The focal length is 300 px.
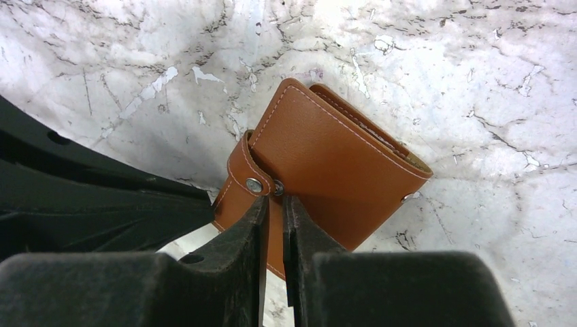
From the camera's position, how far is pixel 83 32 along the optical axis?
0.186 meters

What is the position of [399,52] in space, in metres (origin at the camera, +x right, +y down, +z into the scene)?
(0.047, -0.049, 0.128)

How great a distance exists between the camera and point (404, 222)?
156 mm

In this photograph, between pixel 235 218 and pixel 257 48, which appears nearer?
pixel 257 48

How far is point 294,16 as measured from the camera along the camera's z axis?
0.452ft

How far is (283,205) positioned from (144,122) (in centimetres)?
11.5

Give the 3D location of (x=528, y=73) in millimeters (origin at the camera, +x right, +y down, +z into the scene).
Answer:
(94, -36, 115)

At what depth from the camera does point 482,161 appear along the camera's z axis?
0.433 ft

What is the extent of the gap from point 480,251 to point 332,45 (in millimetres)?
125

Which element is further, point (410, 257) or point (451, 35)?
point (451, 35)

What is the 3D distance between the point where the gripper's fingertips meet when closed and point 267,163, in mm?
20

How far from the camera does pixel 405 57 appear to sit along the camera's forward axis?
128 mm

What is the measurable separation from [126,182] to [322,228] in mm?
101

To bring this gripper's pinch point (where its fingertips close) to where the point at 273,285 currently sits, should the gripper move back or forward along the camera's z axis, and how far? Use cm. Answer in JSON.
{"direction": "forward", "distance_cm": 6.0}

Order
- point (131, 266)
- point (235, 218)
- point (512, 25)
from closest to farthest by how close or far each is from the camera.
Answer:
point (131, 266) < point (512, 25) < point (235, 218)

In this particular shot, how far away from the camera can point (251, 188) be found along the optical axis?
15.3 cm

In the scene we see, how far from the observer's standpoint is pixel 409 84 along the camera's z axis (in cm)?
13.1

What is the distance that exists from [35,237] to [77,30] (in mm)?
137

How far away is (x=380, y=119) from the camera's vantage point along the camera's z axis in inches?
5.56

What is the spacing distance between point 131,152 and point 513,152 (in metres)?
0.227

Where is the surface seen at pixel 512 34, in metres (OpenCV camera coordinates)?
(0.085, -0.050, 0.112)

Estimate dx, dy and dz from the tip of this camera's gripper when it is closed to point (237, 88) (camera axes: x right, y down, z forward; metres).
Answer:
(-0.022, -0.060, 0.013)

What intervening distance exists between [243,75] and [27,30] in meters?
0.170

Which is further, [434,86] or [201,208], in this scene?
[201,208]

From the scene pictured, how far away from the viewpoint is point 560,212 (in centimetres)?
12.8

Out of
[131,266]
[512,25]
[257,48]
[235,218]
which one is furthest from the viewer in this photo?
[235,218]

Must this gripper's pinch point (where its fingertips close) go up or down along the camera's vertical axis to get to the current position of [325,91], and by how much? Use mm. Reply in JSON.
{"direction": "up", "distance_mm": 53}
